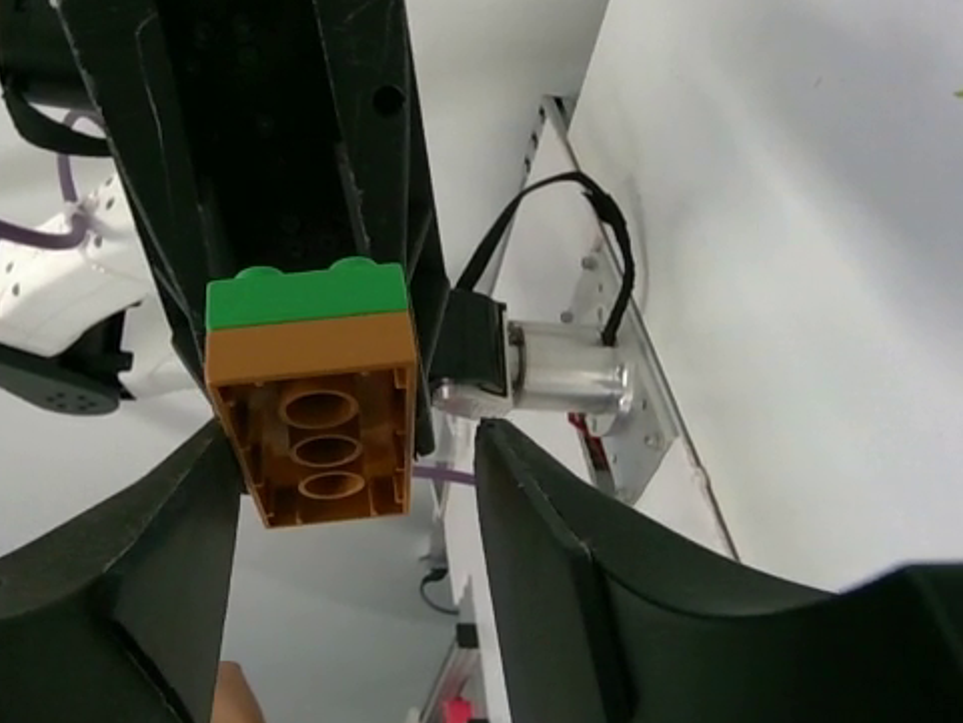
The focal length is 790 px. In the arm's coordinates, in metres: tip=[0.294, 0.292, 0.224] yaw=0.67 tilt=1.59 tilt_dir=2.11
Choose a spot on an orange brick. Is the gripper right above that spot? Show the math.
Orange brick: pixel (321, 417)
Where the gripper would land: (358, 432)
Gap right in the image ~ 0.015 m (measured parallel to the ground, though from here the point appears left of the landing spot)
Gap up in the image ~ -0.010 m
Image right, in the arm's axes = (cos(yaw), sin(yaw)) = (cos(0.67), sin(0.67)) = (0.784, 0.621)
Image up, in the arm's axes = (-sin(yaw), cos(yaw)) = (-0.621, 0.784)
Move = gap right * image right + gap up * image up = 0.015 * (0.784, 0.621) + (-0.010) * (-0.621, 0.784) = (0.018, 0.001) m
Target = tip + move = (0.294, 0.292) + (0.018, 0.001) = (0.312, 0.293) m
Length of the move = sqrt(0.018**2 + 0.001**2) = 0.018 m
Lined up (within 0.02 m)? 0.018 < 0.02, so yes
